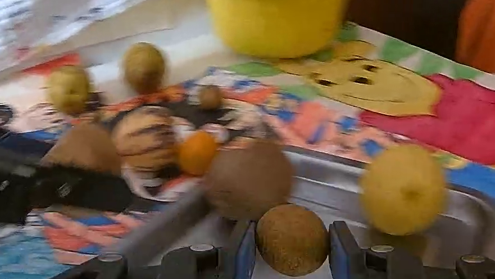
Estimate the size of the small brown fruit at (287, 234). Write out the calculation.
Real size ≈ 2.5 cm
Edges: (266, 213), (320, 267)
Apparent size = sqrt((320 - 266)^2 + (267 - 213)^2) = 76 px
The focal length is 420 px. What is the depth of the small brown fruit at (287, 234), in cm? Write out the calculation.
Depth = focal length * real size / apparent size = 420 * 2.5 / 76 = 13.8 cm
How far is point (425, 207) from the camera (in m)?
0.22
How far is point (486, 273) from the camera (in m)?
0.08
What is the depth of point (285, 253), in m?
0.13
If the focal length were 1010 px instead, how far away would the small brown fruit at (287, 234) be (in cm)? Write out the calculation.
Depth = focal length * real size / apparent size = 1010 * 2.5 / 76 = 33.2 cm
